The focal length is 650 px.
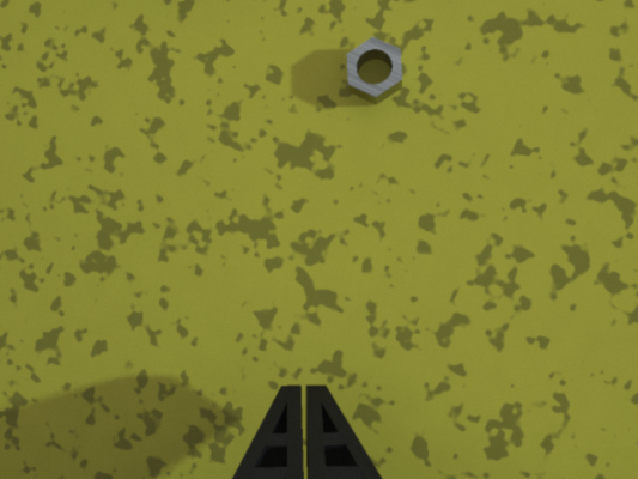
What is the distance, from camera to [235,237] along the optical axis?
16.3cm

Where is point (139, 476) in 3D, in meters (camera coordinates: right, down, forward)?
(-0.045, 0.059, 0.160)

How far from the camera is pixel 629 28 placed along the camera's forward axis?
15.7 cm

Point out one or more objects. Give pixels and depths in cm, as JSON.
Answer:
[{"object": "nut", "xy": [375, 53], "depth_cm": 15.9}]

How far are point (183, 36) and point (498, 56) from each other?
0.263 ft

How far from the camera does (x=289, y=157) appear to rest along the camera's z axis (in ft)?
0.535

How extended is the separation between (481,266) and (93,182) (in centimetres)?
10.1

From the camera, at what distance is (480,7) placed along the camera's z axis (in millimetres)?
161

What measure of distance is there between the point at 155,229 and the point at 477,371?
0.286ft

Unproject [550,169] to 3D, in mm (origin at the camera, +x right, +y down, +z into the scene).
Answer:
(55, -17, 156)

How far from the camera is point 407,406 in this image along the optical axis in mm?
155

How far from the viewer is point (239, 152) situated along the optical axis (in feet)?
0.540

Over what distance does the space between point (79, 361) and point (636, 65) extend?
0.508ft

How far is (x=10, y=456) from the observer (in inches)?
6.47

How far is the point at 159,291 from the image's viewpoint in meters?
0.164
